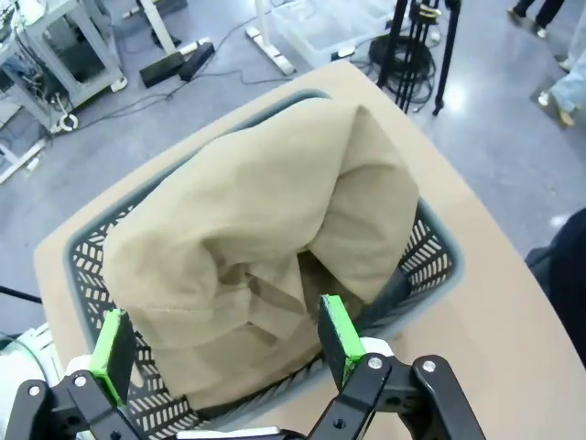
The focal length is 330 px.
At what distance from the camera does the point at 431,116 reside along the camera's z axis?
136.9 centimetres

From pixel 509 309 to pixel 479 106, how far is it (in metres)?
1.36

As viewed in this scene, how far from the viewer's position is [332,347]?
11.7 centimetres

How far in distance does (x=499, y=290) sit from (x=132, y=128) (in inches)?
61.37

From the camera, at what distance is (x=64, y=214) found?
4.215 feet

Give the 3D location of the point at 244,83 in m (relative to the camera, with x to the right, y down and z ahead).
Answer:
(-0.226, -0.631, 1.379)

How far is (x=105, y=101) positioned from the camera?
4.920 feet

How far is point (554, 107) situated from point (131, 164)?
205.7 cm

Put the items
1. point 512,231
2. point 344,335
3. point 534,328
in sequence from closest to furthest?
1. point 344,335
2. point 534,328
3. point 512,231

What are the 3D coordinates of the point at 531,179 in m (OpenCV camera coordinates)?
(1.005, -0.197, 1.153)

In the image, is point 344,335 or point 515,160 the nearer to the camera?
point 344,335

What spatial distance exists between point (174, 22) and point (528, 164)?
2081mm

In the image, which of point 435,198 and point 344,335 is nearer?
point 344,335

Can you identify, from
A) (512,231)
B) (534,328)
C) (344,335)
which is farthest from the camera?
(512,231)

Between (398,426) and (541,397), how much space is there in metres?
0.17

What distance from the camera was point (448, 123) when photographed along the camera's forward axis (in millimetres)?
1338

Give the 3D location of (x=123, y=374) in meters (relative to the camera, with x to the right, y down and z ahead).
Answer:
(-0.063, 0.055, 0.103)

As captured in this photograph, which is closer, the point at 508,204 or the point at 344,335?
the point at 344,335

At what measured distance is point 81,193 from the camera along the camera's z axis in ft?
4.30

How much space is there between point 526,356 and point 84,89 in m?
1.92

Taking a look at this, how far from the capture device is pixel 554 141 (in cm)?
117.8

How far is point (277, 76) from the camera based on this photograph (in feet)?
4.42

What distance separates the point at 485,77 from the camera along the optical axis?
1.40 metres
